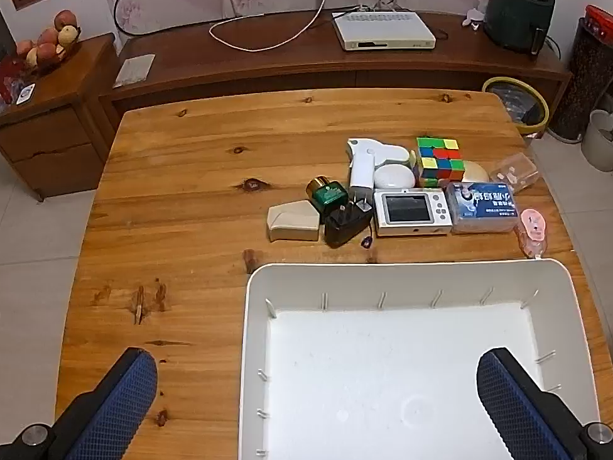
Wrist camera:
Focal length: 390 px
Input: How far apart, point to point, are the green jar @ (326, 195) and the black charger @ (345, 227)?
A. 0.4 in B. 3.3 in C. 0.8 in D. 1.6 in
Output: D
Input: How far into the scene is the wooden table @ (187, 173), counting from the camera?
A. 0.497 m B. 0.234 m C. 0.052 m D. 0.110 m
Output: A
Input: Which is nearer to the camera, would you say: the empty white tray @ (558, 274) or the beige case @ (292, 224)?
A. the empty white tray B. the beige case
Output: A
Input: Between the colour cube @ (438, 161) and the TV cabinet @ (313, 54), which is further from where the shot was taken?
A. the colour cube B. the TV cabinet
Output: B
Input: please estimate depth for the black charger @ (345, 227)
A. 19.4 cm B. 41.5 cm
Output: B
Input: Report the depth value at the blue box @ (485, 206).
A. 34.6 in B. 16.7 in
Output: B
